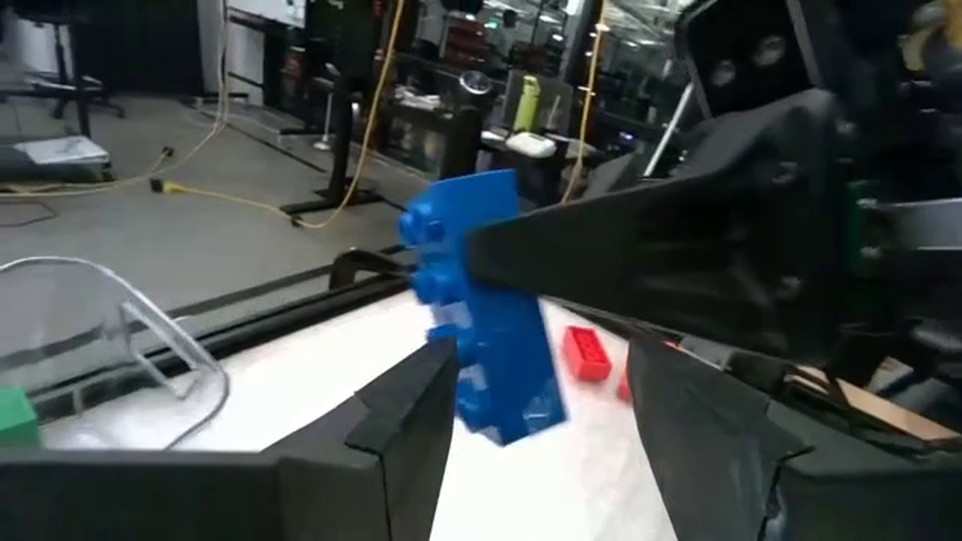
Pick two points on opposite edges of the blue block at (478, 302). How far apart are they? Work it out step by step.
True size ≈ 6.4 cm
Endpoints: (452, 179), (509, 444)
Size in pixels = √((509 - 452)² + (444 - 179)²) = 271 px
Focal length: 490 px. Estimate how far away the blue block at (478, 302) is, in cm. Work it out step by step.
Depth = focal length · true size / size in pixels = 490 · 6.4 / 271 = 11.6 cm
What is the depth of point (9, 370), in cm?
29.3
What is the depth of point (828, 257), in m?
0.101
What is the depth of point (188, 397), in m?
0.341
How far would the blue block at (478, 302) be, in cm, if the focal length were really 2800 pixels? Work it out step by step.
Depth = focal length · true size / size in pixels = 2800 · 6.4 / 271 = 66.1 cm
